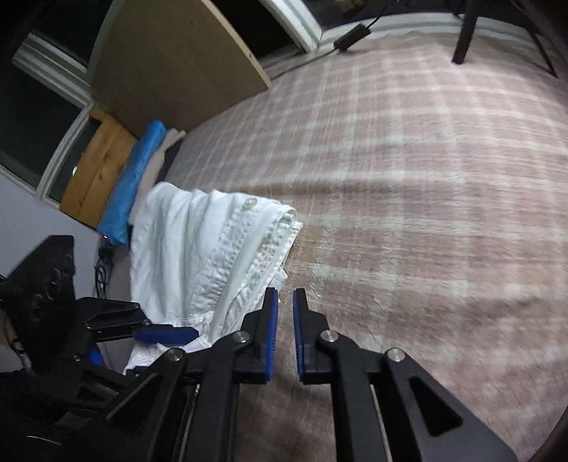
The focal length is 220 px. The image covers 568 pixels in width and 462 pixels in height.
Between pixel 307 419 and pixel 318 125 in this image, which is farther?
pixel 318 125

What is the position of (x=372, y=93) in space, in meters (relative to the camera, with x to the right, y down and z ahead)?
(0.095, -0.156, 0.183)

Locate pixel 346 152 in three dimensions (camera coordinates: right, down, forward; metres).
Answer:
(0.054, -0.073, 0.172)

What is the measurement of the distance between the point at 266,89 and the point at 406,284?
1.275ft

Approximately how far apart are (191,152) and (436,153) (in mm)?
423

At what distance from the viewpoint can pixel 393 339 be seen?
0.10 meters

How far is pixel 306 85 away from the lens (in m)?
0.26

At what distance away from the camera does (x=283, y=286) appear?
15.6cm

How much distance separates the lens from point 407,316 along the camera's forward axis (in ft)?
0.34

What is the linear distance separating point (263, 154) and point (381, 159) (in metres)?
0.14

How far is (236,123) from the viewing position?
33.1 cm

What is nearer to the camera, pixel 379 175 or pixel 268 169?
pixel 379 175

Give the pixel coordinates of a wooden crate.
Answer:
(95, 170)

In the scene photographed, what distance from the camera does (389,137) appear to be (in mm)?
153

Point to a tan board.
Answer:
(177, 60)

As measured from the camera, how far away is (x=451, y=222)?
0.346 feet

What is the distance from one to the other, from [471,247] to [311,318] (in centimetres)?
10.2

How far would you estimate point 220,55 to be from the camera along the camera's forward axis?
27.9cm

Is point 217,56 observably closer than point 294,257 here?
No

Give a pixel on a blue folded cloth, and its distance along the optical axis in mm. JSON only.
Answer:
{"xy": [135, 181], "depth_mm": 406}
